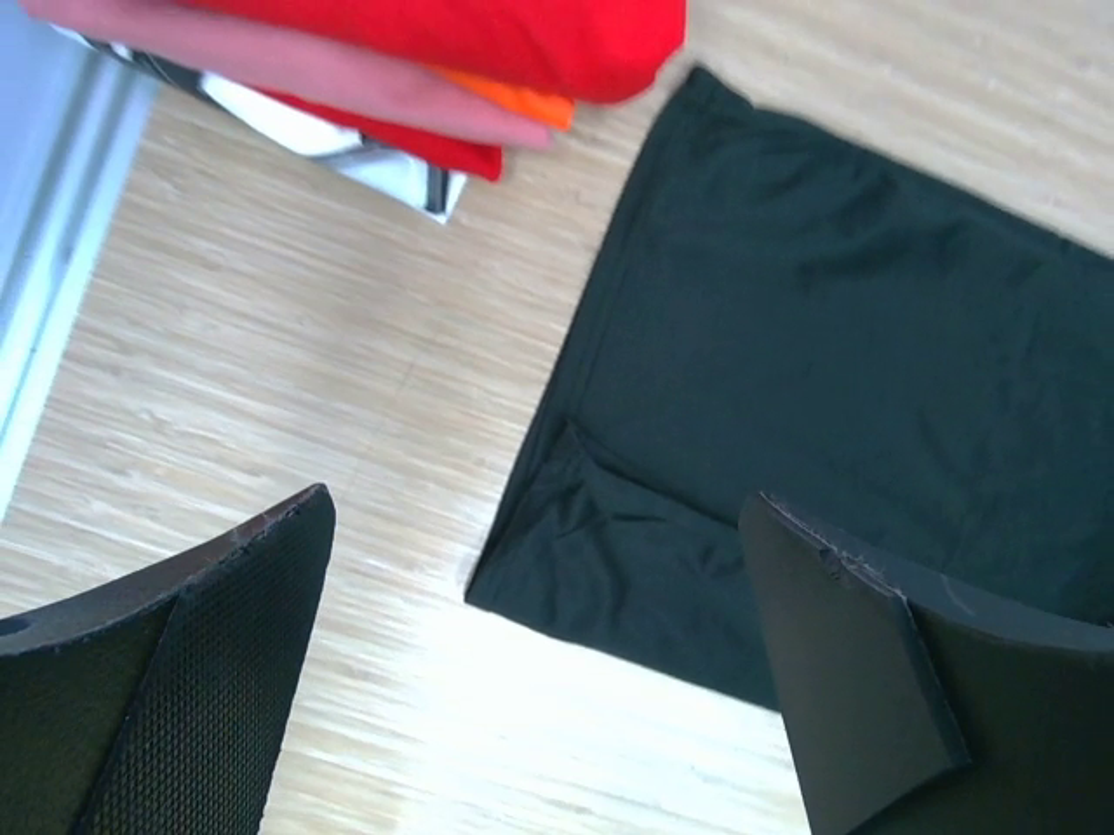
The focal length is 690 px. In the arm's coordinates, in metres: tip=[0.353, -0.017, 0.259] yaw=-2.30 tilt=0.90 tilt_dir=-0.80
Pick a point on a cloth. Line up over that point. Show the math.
Cloth: pixel (813, 326)
Going straight down, the gripper lands at: (509, 462)
Gap right in the image ≈ 0.180 m
Gap up in the image ≈ 0.082 m
Image right, in the arm's axes = (cos(yaw), sin(yaw)) = (cos(-2.30), sin(-2.30)) = (-0.666, -0.746)
Image up, in the arm's axes = (-sin(yaw), cos(yaw)) = (0.746, -0.666)
Move = gap right * image right + gap up * image up = 0.180 * (-0.666, -0.746) + 0.082 * (0.746, -0.666) = (-0.059, -0.189) m
Target = tip + move = (0.353, -0.017) + (-0.059, -0.189) = (0.294, -0.206) m
Distance to move = sqrt((-0.059)^2 + (-0.189)^2) = 0.198 m
Already lined up (within 0.02 m)? 0.198 >= 0.02, so no
